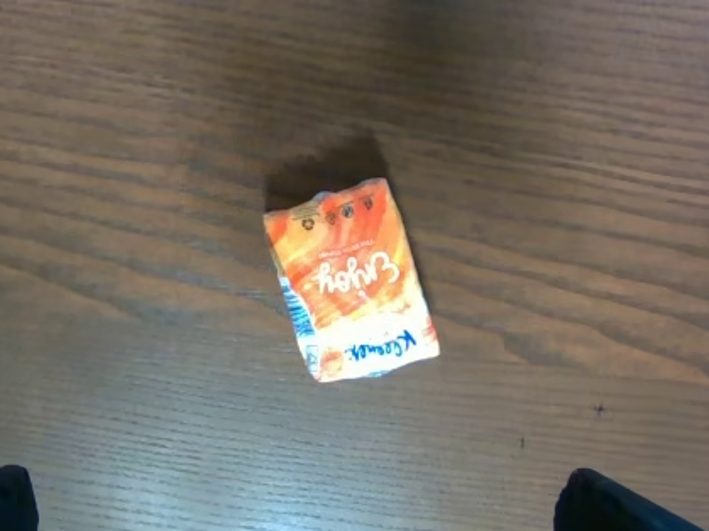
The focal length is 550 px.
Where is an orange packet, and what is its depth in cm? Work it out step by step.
Position in the image: (351, 283)
Opposite edges: (323, 193), (377, 373)
Apparent size = √((377 − 323)² + (373 − 193)²) = 188 px
Actual size ≈ 7.3 cm
Depth = focal length × actual size / apparent size = 550 × 7.3 / 188 = 21.4 cm
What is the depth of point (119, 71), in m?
0.24
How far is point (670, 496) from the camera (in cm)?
25.1
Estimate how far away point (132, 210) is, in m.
0.24
